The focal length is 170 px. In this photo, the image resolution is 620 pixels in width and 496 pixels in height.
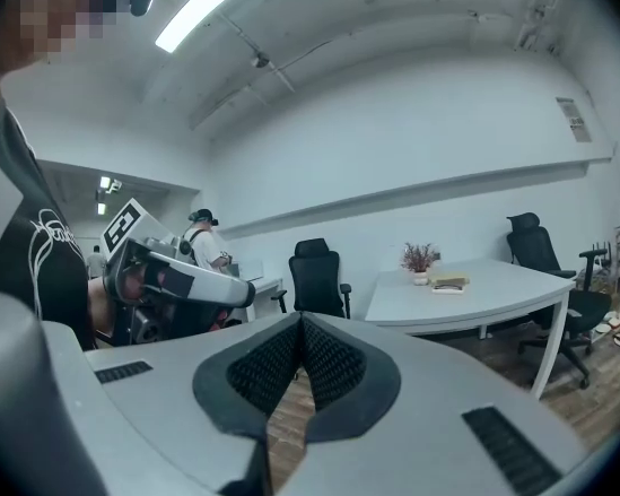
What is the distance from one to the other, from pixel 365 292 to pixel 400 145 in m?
1.418

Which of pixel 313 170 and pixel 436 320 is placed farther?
pixel 313 170

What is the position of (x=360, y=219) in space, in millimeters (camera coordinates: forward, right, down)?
(1605, 495, -269)

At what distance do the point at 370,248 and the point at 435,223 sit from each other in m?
0.633

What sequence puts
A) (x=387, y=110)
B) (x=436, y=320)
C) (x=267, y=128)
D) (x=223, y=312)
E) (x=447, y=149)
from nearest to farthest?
(x=223, y=312)
(x=436, y=320)
(x=447, y=149)
(x=387, y=110)
(x=267, y=128)

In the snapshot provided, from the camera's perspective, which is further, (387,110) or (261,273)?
(261,273)

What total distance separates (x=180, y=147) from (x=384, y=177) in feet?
8.981

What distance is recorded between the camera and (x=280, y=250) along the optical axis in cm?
202.3

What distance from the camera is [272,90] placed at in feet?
5.334

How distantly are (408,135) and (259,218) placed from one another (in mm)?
1792

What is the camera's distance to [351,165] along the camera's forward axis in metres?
1.459

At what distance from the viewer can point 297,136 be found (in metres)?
1.667

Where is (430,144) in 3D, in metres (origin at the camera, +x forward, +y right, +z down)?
(1.142, 1.060, -0.870)

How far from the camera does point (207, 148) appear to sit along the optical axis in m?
2.251

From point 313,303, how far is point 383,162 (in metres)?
1.475

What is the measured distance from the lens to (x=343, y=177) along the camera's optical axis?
4.928 feet

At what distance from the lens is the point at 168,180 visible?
5.768 feet

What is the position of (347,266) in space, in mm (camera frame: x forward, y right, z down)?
(1701, 375, 184)

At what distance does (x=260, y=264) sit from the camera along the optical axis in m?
2.141

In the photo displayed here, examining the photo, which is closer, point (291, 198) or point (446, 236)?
point (446, 236)

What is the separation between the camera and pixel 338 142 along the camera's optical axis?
1.489 m

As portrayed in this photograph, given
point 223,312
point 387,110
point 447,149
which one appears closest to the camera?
point 223,312

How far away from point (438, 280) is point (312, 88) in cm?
229.7
